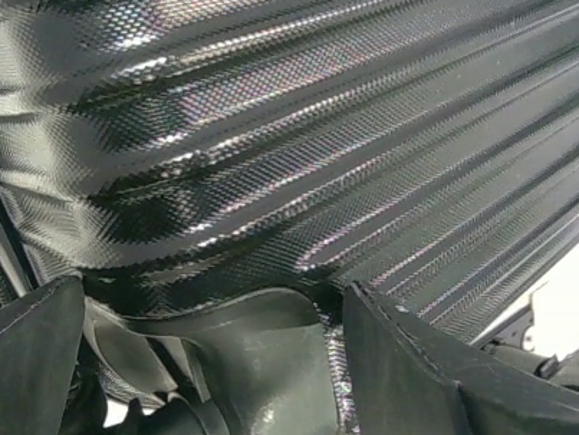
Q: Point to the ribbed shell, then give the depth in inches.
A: (280,88), 5.2 inches
